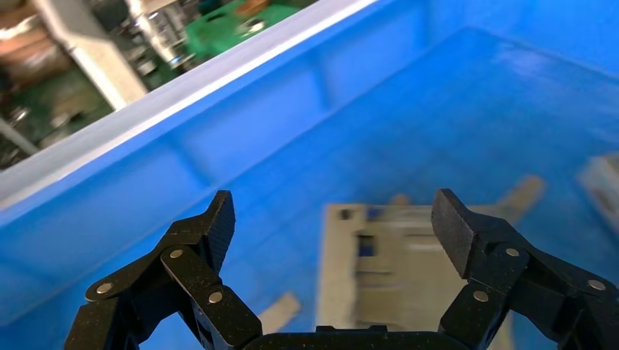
Quick one: point (x=196, y=283) or point (x=472, y=247), which is farther out from the camera?
=> point (x=472, y=247)
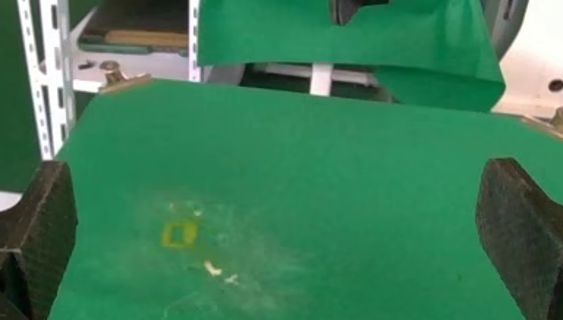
Quick one: point (x=543, y=56) or point (x=258, y=262), which is farther out from the camera?
=> point (x=543, y=56)
